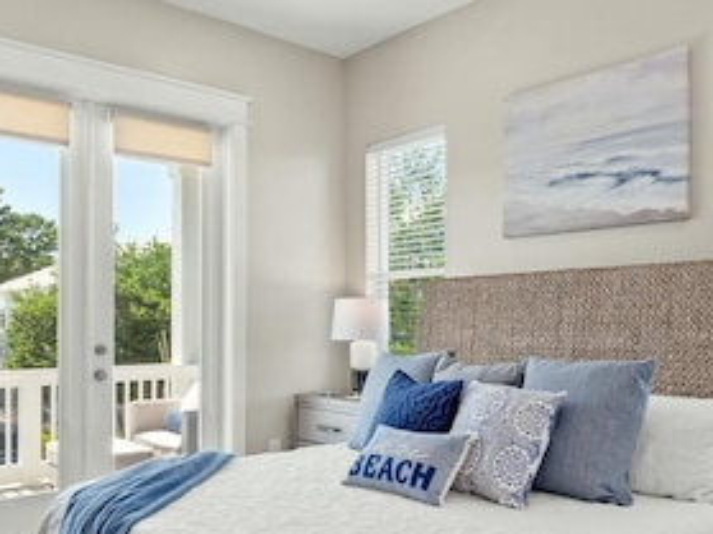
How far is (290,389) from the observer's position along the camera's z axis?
15.3 ft

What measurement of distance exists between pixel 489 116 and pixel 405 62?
0.84 metres

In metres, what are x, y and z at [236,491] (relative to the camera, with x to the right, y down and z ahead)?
(-0.40, 0.76, 2.42)

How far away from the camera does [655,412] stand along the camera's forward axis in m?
2.58

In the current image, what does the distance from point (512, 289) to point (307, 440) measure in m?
1.75

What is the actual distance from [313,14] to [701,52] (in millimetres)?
2184

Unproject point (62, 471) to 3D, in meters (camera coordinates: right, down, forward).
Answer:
(-1.51, 1.06, 3.79)

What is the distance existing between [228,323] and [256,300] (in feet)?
0.76

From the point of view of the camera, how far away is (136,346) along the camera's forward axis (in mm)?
4102

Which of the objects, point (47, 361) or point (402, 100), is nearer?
point (47, 361)

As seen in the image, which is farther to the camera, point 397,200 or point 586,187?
point 397,200

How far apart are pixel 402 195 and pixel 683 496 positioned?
8.96ft

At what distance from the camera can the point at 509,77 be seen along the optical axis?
12.9 feet

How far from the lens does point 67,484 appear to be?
3.79 metres

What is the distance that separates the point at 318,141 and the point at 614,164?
2139 mm

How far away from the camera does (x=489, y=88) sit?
404 cm

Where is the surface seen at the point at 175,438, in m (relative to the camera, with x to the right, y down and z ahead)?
(-1.05, 1.01, 4.26)

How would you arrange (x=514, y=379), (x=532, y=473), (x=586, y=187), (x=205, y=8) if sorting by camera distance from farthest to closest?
(x=205, y=8) > (x=586, y=187) > (x=514, y=379) > (x=532, y=473)

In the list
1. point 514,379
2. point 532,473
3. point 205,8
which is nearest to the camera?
point 532,473

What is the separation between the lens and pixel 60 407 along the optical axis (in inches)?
149

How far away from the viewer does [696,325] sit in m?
2.92

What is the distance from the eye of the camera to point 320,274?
487 cm

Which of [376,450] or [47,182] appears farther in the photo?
[47,182]
